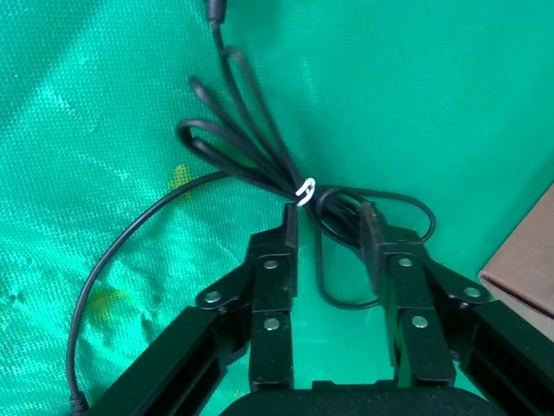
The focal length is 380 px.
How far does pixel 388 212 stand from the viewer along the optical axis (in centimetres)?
19.9

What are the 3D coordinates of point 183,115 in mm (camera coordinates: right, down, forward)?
(-36, -35, 149)

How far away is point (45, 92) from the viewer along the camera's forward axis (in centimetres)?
13.2

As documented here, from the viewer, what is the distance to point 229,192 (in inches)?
6.52

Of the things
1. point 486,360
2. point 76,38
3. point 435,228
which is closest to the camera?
point 486,360

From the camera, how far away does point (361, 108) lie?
17.2 centimetres

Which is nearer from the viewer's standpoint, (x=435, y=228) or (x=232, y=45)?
(x=232, y=45)

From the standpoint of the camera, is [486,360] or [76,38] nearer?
[486,360]

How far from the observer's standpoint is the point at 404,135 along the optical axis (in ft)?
0.607

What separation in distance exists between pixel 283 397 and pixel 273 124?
0.117 metres

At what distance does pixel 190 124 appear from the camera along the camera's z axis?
0.148 m

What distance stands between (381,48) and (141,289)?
14.9 centimetres

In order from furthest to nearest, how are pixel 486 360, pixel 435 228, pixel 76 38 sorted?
pixel 435 228
pixel 76 38
pixel 486 360

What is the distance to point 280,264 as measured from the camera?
0.352 feet

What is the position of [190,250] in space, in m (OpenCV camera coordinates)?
(-0.038, 0.019, 0.169)

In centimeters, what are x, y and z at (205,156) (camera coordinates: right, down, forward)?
(-2.8, -2.0, 15.0)

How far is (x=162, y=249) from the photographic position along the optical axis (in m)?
0.164

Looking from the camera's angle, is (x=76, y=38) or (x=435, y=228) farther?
(x=435, y=228)

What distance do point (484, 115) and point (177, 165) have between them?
0.533 ft

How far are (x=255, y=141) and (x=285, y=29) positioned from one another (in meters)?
0.046

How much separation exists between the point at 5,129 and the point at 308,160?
11.2 cm

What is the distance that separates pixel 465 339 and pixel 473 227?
6.08 inches

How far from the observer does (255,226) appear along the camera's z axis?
0.175 meters
